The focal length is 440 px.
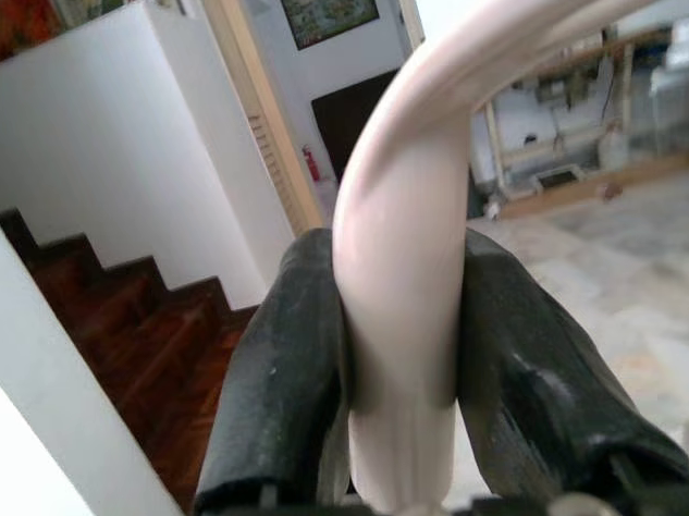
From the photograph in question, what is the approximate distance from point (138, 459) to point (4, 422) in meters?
0.27

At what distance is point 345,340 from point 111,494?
0.92 m

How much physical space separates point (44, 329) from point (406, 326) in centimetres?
85.9

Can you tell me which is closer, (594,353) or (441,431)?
(594,353)

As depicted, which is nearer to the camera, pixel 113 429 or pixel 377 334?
pixel 377 334

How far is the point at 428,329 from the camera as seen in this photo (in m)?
0.07

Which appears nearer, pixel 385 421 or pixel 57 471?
pixel 385 421

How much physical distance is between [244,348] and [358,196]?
0.085 ft

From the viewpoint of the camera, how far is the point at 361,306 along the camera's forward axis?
0.213 ft

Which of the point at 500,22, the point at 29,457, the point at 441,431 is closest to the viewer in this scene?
the point at 500,22

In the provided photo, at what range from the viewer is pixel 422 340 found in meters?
0.07

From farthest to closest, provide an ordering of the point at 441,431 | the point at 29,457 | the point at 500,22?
1. the point at 29,457
2. the point at 441,431
3. the point at 500,22

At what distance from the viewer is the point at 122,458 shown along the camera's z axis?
0.82 meters

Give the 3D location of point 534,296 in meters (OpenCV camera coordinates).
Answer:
(0.029, 0.006, 0.066)

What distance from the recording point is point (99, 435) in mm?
788

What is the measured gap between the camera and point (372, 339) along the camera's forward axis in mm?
67

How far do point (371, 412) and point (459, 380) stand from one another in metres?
0.02

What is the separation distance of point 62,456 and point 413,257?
86.1 centimetres

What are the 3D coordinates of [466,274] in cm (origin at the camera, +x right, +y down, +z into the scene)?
(2.0, 0.3, 7.1)

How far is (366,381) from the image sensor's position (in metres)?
0.07

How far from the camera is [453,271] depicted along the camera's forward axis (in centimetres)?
6.4

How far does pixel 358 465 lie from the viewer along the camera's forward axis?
0.282 feet

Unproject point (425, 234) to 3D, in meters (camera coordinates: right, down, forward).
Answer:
(0.011, -0.003, 0.060)
